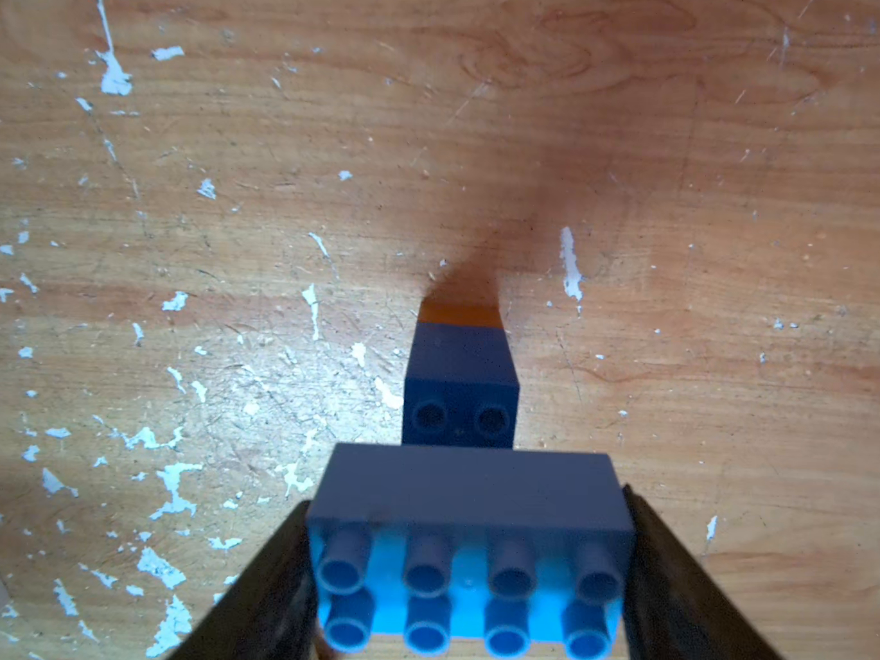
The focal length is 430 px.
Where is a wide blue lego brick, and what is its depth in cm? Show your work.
Pixel: (464, 542)
Opposite edges: (310, 544), (629, 560)
Apparent size = √((629 - 310)² + (560 - 544)²) = 319 px
True size ≈ 5.9 cm
Depth = focal length × true size / apparent size = 430 × 5.9 / 319 = 8.0 cm
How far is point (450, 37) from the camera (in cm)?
14.9
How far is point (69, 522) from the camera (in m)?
0.19
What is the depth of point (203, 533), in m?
0.19
